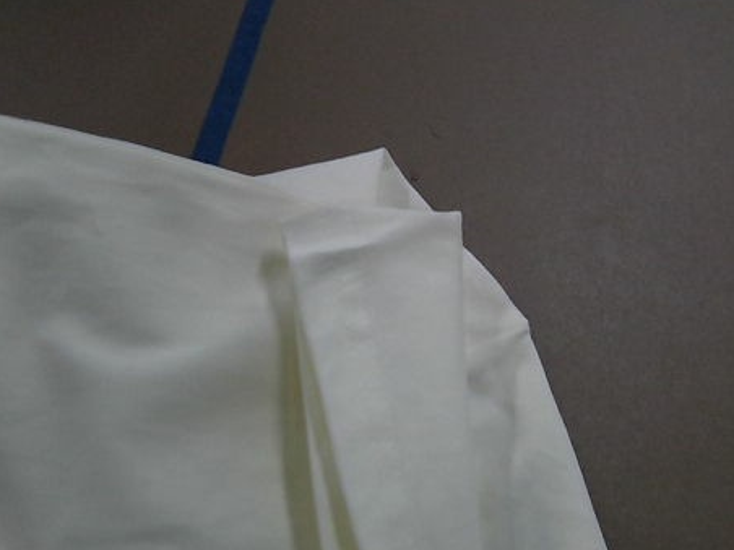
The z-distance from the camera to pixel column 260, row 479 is 21.4 cm.
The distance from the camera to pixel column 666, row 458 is 22.8 cm.
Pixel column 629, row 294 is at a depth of 25.4 cm.
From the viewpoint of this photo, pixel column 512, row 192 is 27.1 cm away.
